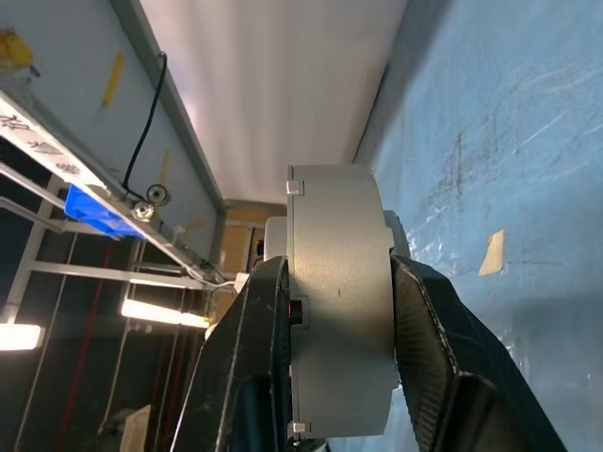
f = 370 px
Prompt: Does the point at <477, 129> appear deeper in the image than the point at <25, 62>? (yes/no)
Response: no

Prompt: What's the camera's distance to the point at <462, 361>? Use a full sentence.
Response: The depth of the point at <462, 361> is 61 mm.

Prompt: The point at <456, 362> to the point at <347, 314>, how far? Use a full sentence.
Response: The distance separating the point at <456, 362> and the point at <347, 314> is roughly 31 mm.

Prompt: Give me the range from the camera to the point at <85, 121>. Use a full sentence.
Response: From where the picture was taken, the point at <85, 121> is about 511 mm away.

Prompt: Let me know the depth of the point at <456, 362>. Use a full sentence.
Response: The camera's distance to the point at <456, 362> comes out to 61 mm.

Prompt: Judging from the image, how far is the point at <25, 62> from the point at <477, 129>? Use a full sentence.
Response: The real-world distance between the point at <25, 62> and the point at <477, 129> is approximately 449 mm.

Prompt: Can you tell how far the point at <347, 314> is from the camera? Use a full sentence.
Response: From where the picture was taken, the point at <347, 314> is about 88 mm away.

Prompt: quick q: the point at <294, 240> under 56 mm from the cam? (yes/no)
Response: no

